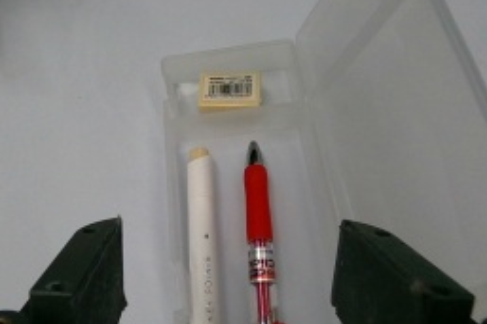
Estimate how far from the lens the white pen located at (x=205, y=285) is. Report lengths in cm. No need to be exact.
Approximately 18 centimeters.
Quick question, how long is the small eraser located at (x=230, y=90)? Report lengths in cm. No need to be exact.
3 centimeters, roughly.
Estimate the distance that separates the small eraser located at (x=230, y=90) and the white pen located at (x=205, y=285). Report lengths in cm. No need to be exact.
About 10 centimeters apart.
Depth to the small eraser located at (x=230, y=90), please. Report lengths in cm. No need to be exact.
Estimated at 22 centimeters.
